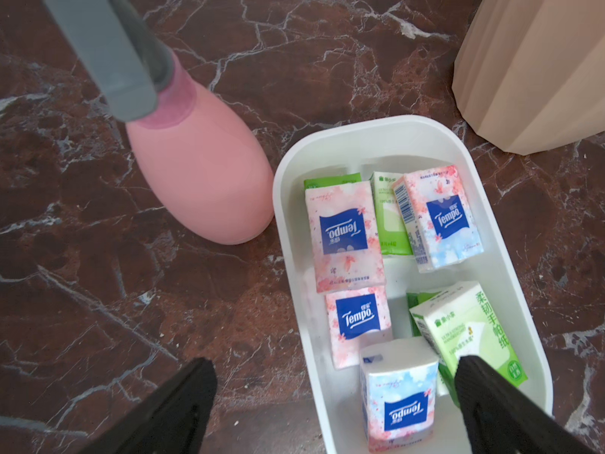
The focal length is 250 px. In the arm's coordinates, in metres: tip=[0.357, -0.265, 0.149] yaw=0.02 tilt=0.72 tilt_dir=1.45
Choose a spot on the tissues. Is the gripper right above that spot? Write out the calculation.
Tissues: pixel (345, 235)
Going straight down, the gripper lands at: (315, 325)
Offset right in the image: about 0.017 m
Offset up in the image: about 0.064 m
Image right, in the arm's axes = (cos(yaw), sin(yaw)) = (cos(0.02), sin(0.02)) = (1.000, 0.020)
Image up, in the arm's axes = (-sin(yaw), cos(yaw)) = (-0.020, 1.000)
Move = offset right * image right + offset up * image up = 0.017 * (1.000, 0.020) + 0.064 * (-0.020, 1.000) = (0.016, 0.064) m
Goal = tip + move = (0.357, -0.265) + (0.016, 0.064) = (0.373, -0.201) m
Distance to move = sqrt(0.016^2 + 0.064^2) = 0.066 m
Lined up (within 0.02 m)? 0.066 >= 0.02, so no
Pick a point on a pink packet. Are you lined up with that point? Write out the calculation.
Pink packet: pixel (399, 392)
Going straight down, the gripper lands at: (315, 325)
Offset right in the image: about 0.056 m
Offset up in the image: about -0.038 m
Image right, in the arm's axes = (cos(yaw), sin(yaw)) = (cos(0.02), sin(0.02)) = (1.000, 0.020)
Image up, in the arm's axes = (-sin(yaw), cos(yaw)) = (-0.020, 1.000)
Move = offset right * image right + offset up * image up = 0.056 * (1.000, 0.020) + (-0.038) * (-0.020, 1.000) = (0.057, -0.037) m
Goal = tip + move = (0.357, -0.265) + (0.057, -0.037) = (0.414, -0.302) m
Distance to move = sqrt(0.057^2 + (-0.037)^2) = 0.068 m
Lined up (within 0.02 m)? 0.068 >= 0.02, so no
